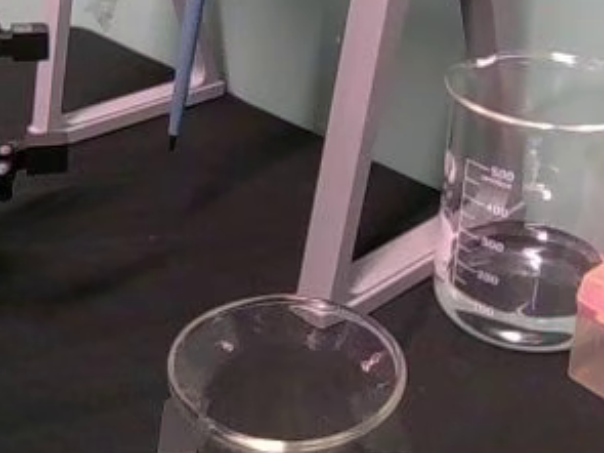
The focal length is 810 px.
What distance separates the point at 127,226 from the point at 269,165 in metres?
0.118

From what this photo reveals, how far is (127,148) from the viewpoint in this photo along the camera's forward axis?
0.575 meters

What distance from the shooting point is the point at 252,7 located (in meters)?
0.607

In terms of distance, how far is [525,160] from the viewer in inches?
13.49

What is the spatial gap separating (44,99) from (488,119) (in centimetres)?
33.9

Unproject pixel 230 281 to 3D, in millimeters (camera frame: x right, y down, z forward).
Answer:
(-39, 29, 434)

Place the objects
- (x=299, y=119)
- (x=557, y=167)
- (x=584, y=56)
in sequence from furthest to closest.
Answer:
(x=299, y=119)
(x=584, y=56)
(x=557, y=167)

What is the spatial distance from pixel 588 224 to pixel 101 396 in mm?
226

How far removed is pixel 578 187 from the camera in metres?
0.347

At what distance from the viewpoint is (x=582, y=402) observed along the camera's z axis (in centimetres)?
36.4

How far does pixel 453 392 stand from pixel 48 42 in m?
0.254

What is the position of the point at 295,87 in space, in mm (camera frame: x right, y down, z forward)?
(-5, -105, 604)

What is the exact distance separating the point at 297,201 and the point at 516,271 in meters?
0.172

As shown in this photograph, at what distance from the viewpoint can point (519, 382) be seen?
375mm

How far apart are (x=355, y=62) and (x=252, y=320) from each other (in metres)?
0.212

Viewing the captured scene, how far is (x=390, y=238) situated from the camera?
47.5cm

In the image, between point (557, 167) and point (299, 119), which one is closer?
point (557, 167)

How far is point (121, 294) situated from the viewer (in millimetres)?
424

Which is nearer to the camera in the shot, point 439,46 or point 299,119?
point 439,46

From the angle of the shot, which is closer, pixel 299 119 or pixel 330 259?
pixel 330 259

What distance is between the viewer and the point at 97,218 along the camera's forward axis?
19.20 inches

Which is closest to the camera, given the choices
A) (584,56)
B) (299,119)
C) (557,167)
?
(557,167)

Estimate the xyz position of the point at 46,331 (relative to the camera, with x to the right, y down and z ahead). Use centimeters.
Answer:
(-12.7, 5.2, 39.6)
